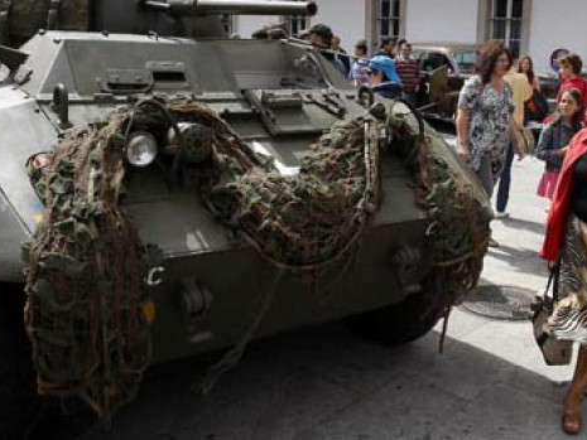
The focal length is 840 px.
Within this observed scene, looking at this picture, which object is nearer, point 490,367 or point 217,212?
point 217,212

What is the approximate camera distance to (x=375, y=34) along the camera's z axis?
68.7 feet

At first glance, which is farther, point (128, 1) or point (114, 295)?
point (128, 1)

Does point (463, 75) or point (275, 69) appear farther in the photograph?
point (463, 75)

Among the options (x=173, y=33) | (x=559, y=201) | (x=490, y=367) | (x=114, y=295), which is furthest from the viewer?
(x=173, y=33)

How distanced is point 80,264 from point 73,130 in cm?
76

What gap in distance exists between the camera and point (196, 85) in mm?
4374

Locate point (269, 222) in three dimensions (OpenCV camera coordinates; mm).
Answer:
(-90, 10, 3225)

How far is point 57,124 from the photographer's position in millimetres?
3722

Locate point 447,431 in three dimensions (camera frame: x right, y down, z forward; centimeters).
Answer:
(70, 97, 377)

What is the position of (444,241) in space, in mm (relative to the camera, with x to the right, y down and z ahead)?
(692, 98, 3779)

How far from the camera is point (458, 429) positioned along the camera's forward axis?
3.78 m

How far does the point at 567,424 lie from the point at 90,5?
3.87 meters

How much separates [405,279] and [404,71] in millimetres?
10955

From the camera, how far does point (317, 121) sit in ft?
13.8

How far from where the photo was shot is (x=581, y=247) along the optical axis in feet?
12.0

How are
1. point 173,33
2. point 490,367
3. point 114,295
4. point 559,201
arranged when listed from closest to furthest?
1. point 114,295
2. point 559,201
3. point 490,367
4. point 173,33

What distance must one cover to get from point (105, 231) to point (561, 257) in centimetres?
207

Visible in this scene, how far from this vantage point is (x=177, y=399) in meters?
4.20

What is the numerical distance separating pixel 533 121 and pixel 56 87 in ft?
37.3

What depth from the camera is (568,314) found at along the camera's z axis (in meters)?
3.69

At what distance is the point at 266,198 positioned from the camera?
10.8 feet

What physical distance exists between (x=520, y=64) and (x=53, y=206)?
34.3 ft
